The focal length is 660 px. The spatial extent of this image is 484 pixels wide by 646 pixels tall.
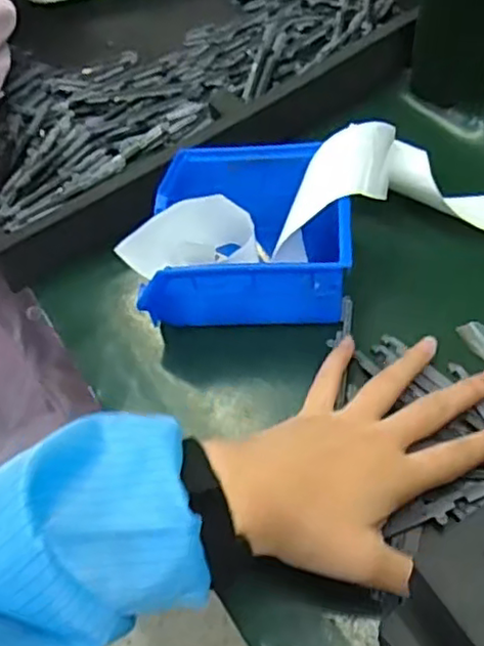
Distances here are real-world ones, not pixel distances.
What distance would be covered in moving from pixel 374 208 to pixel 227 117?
145mm

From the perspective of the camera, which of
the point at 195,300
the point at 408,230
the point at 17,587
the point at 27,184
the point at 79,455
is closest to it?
the point at 17,587

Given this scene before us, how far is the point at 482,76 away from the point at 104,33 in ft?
1.18

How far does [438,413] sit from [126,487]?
0.19 meters

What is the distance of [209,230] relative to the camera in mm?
468

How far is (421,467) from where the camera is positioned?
0.34 metres

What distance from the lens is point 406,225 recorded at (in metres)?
0.48

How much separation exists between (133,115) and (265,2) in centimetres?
17.3

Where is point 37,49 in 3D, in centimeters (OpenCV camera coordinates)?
(-18.5, -24.6, 63.8)

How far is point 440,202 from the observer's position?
46.7 cm

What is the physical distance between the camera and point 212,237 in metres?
0.47

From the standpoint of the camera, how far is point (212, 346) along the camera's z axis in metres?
0.47

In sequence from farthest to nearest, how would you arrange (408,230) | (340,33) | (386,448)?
1. (340,33)
2. (408,230)
3. (386,448)

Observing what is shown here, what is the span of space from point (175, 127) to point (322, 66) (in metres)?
0.13

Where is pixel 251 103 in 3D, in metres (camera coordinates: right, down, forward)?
(0.008, -0.172, 0.543)

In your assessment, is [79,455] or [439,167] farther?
[439,167]

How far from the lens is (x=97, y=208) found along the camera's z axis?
522 mm

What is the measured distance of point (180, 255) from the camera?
455 millimetres

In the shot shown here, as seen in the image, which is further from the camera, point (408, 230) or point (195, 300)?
point (408, 230)

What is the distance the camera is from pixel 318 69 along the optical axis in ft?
1.83

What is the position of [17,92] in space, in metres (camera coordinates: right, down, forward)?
(-0.190, -0.195, 0.598)

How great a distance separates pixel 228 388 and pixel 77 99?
28.5 centimetres
